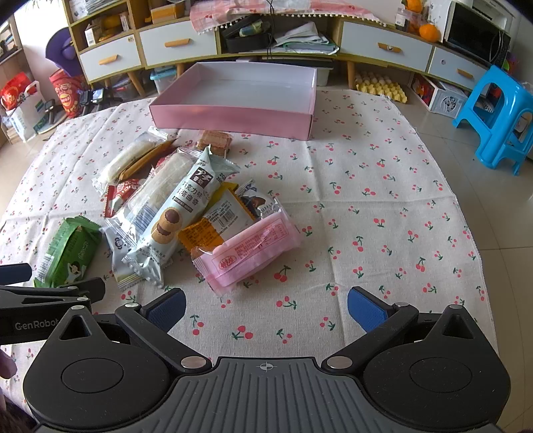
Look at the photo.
Q: From what you can see, is the pink packet narrow enough to fit between fingers opened to 7 cm?
1) Yes 2) No
A: 1
Q: Considering the location of the pink packet at <250, 250>, what displacement along the camera's left/right, up/down and forward/back would the pink box at <236, 97> need to reach it?
1) left: 4.4 cm, down: 26.4 cm, back: 20.0 cm 2) right: 4.4 cm, up: 26.4 cm, back: 20.0 cm 3) left: 4.4 cm, up: 26.4 cm, back: 20.0 cm 4) right: 4.4 cm, down: 26.4 cm, back: 20.0 cm
A: 4
